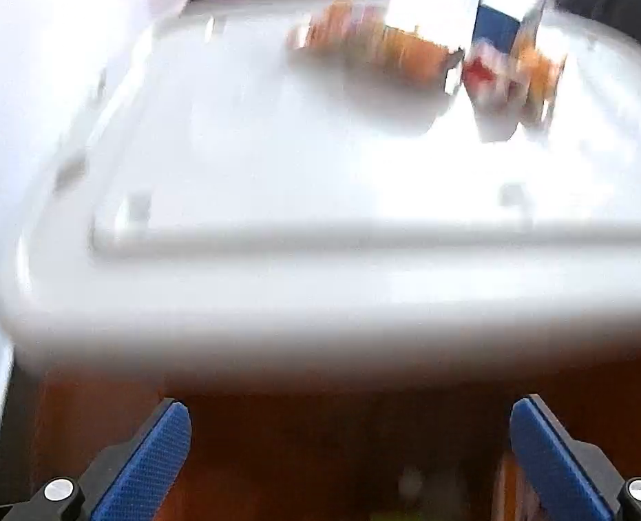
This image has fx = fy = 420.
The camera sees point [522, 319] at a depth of 18 cm.
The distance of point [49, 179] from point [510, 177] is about 32 cm.
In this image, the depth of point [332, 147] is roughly 27 cm.
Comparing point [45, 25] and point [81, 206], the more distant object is point [45, 25].
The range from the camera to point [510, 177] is 25 cm.
